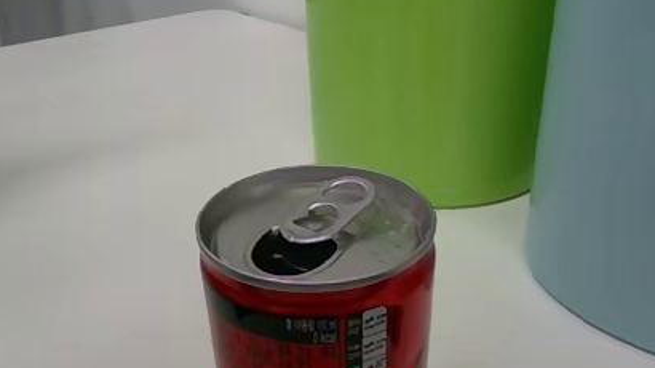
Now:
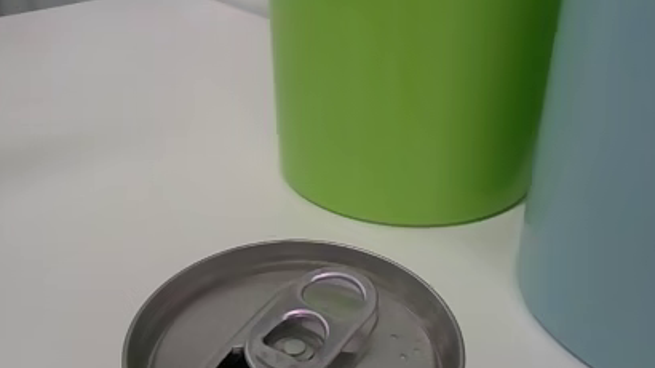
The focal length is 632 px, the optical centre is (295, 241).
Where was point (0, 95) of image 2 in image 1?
[66, 102]
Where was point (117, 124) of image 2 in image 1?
[169, 125]
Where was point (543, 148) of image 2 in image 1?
[539, 129]
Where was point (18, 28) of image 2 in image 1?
[81, 45]
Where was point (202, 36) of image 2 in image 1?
[247, 50]
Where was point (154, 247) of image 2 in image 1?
hidden
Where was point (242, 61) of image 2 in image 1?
[283, 72]
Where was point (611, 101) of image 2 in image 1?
[587, 81]
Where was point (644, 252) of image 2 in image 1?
[619, 211]
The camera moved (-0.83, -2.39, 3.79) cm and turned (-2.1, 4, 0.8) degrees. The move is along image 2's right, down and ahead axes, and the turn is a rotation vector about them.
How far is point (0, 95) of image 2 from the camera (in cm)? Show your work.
Same point in image 1: (66, 102)
Lens distortion: small
With the camera's turn undone = (66, 102) rotated by (2.1, -4, -0.8) degrees = (10, 77)
Disparity in y = 77 − 95 = -18 px
Pixels from centre = 77 − 241 = -164 px
Depth = (focal length × move down − pixels from centre × move ahead) / disparity = (632 × (-2.39) − (-164) × 3.79) / (-18) = (-1510.48 − (-621.56)) / (-18) = -888.92 / (-18) = 49.4 cm
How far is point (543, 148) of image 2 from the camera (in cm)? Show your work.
Same point in image 1: (539, 129)
Lens distortion: small
With the camera's turn undone = (539, 129) rotated by (2.1, -4, -0.8) degrees = (489, 105)
Disparity in x = 489 − 543 = -54 px
Pixels from centre = 489 − 295 = 194 px
Depth = (focal length × move right − pixels from centre × move ahead) / disparity = (632 × (-0.83) − 194 × 3.79) / (-54) = (-524.56 − 735.26) / (-54) = -1259.82 / (-54) = 23.3 cm
